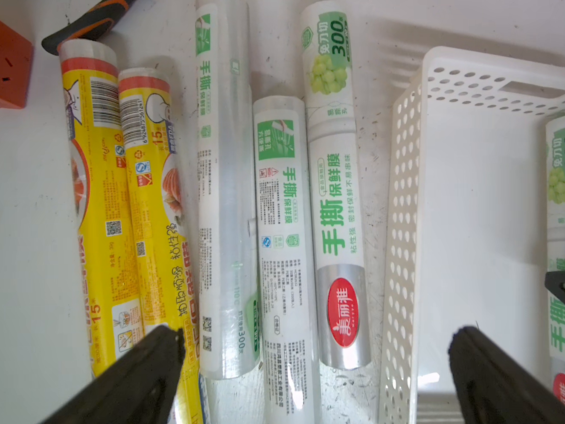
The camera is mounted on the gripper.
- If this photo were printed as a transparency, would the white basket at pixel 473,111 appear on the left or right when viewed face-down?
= left
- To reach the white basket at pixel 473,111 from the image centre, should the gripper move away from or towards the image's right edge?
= towards
